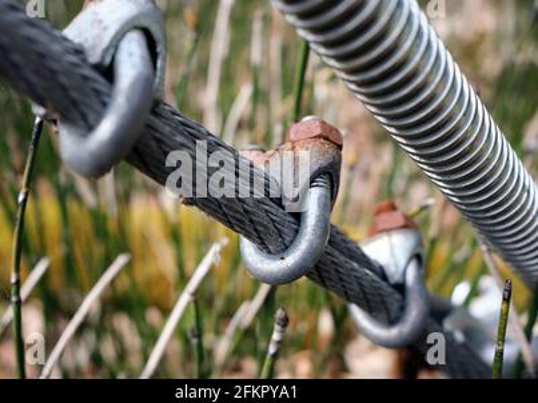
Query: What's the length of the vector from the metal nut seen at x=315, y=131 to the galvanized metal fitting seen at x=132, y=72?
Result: 9.4 cm.
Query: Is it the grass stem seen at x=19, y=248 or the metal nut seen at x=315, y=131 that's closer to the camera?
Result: The metal nut.
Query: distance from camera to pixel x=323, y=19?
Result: 35.1 cm.
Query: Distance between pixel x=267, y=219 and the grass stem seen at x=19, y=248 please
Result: 16.1 cm.
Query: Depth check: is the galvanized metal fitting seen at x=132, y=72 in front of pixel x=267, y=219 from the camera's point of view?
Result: Yep.
